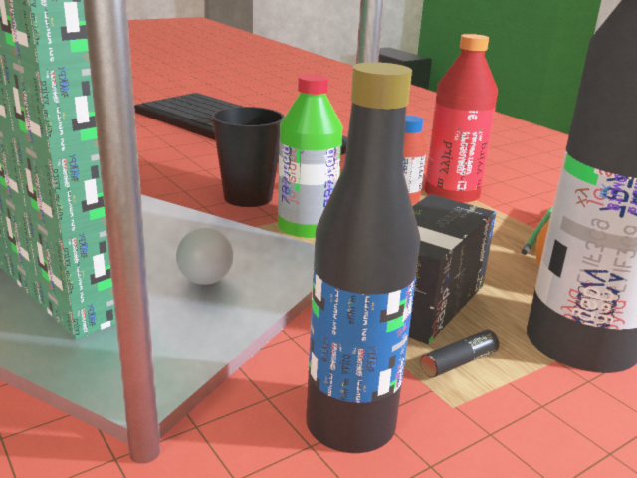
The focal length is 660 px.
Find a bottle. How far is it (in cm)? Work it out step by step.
Pixel: (462, 124)
Opposite edges: (434, 113), (492, 122)
Apparent size = √((492 - 434)² + (122 - 113)²) = 59 px
True size ≈ 6.6 cm
Distance from the camera = focal length · true size / apparent size = 660 · 6.6 / 59 = 73.8 cm
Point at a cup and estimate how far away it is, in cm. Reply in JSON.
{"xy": [247, 153], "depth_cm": 71.1}
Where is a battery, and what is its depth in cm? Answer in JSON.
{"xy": [459, 353], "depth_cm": 48.6}
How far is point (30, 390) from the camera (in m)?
0.443
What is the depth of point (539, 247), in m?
0.602
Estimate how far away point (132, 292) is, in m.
0.344
